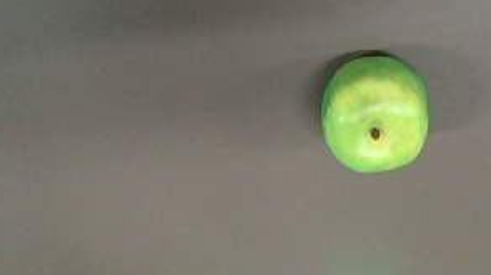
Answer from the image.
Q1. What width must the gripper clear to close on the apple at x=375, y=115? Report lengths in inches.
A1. 2.9 inches.

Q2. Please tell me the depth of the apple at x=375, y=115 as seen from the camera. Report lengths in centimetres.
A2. 43.8 centimetres.

